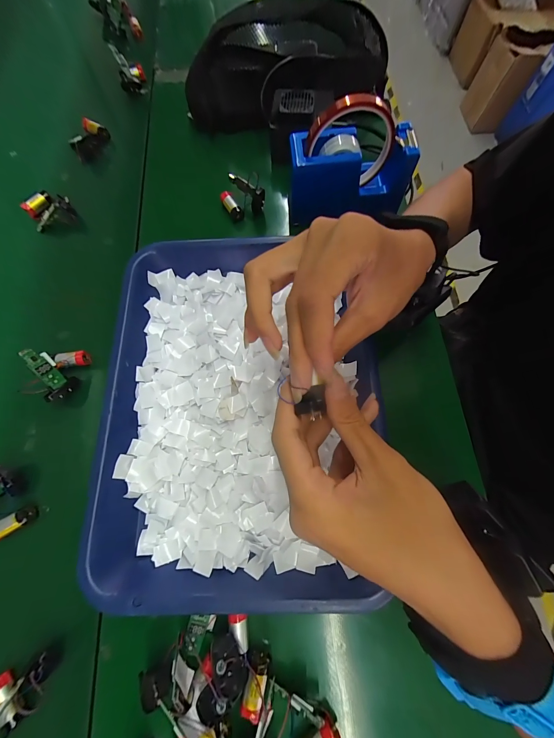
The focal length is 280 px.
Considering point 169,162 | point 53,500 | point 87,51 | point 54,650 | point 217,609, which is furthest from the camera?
point 87,51

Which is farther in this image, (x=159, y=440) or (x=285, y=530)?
(x=159, y=440)

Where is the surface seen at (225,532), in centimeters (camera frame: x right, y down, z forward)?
(-4.4, 13.8, 23.4)

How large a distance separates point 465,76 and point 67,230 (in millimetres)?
2328

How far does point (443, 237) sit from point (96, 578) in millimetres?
366

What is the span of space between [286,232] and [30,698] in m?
0.49

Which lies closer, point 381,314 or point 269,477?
point 381,314

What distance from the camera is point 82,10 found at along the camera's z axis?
72.5 cm

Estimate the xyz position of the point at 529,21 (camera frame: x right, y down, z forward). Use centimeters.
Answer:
(138.1, -190.1, 151.5)

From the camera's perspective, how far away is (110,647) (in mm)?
229

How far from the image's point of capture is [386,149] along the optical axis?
279 mm

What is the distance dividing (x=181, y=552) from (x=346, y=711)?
170mm

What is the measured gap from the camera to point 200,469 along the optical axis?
250 millimetres

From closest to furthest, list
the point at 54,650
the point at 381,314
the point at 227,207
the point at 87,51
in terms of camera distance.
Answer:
the point at 381,314
the point at 54,650
the point at 227,207
the point at 87,51

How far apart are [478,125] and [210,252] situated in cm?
194.1

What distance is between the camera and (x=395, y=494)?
0.14m

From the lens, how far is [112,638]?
0.761 ft

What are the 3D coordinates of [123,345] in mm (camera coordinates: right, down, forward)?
(-148, -23, 267)

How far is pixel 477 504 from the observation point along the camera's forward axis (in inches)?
6.78

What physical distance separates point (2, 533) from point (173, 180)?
48.2cm

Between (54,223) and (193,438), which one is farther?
(54,223)

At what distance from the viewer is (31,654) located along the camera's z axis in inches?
9.12

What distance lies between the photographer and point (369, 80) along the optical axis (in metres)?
0.39
